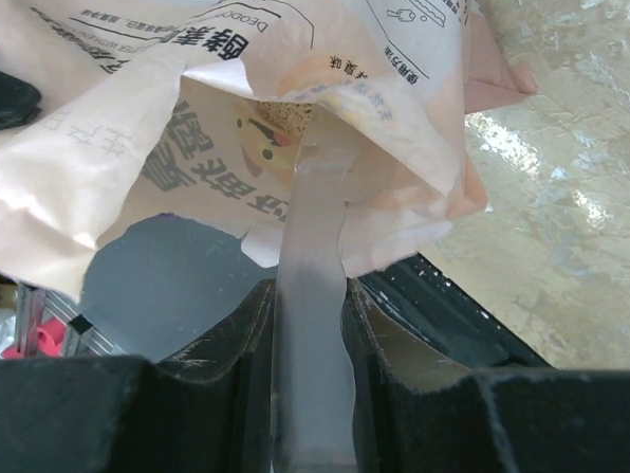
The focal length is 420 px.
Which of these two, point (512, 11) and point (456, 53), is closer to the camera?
point (456, 53)

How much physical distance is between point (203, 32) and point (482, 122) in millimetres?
227

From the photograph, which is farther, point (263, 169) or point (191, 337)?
point (191, 337)

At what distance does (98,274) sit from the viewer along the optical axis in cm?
60.2

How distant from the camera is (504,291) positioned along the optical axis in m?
0.351

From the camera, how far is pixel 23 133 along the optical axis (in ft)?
0.381

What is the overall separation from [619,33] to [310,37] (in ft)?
0.683

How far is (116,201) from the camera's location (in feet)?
0.360

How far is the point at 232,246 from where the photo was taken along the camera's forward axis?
45.5 centimetres

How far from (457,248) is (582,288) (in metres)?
0.099

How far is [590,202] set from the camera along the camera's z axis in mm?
290

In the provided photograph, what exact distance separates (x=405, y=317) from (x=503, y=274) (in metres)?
0.102

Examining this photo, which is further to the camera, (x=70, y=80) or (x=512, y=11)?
(x=512, y=11)

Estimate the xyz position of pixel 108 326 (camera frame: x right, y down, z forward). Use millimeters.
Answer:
(-331, 144, 661)

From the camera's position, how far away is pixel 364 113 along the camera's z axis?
0.463 feet

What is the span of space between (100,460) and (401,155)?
127 millimetres

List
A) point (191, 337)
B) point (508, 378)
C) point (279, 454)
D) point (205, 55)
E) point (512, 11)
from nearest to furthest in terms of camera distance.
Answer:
1. point (508, 378)
2. point (279, 454)
3. point (205, 55)
4. point (512, 11)
5. point (191, 337)

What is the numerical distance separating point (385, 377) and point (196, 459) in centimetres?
3.1

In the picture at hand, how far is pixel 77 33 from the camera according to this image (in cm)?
16.8

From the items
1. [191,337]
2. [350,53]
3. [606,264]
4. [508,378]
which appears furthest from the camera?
[191,337]

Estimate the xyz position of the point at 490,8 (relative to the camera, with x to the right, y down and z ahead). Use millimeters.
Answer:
(112, -145, 262)

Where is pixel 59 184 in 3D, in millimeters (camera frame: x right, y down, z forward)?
(-68, -14, 110)

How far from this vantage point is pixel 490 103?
0.273m
